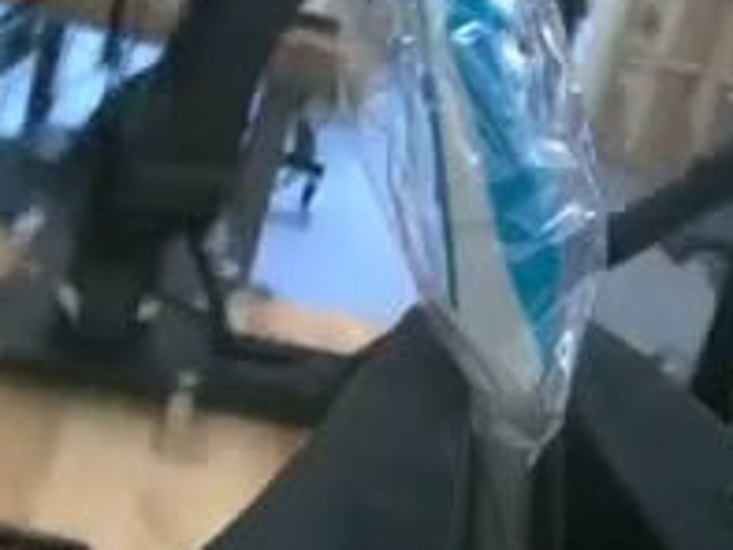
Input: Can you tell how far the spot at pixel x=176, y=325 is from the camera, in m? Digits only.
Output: 0.734
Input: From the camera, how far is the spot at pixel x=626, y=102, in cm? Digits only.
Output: 472.8
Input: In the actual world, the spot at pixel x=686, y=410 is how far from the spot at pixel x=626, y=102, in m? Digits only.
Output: 4.806
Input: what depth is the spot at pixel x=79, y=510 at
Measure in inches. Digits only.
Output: 23.3
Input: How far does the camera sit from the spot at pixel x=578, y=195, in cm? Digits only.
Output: 9.2
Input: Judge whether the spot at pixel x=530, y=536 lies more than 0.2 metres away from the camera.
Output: no
